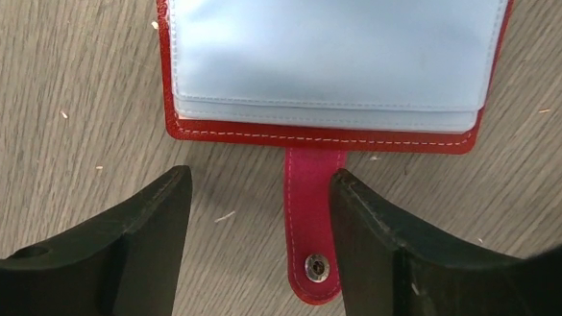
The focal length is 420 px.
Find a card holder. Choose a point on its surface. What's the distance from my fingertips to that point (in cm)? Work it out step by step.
Where the fingertips would meet: pixel (256, 176), depth ≈ 14.9 cm
Card holder: pixel (333, 0), depth ≈ 11.3 cm
Forward = object depth − fingertip depth = 11.3 − 14.9 = -3.6 cm
Right of the fingertips ≈ 2.2 cm
Down from the fingertips ≈ -5.2 cm
Total distance = √(forward² + right² + down²) = √((-3.6)² + 2.2² + (-5.2)²) = 6.7 cm
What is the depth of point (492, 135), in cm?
14.0
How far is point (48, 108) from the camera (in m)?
0.148
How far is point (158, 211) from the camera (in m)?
0.104
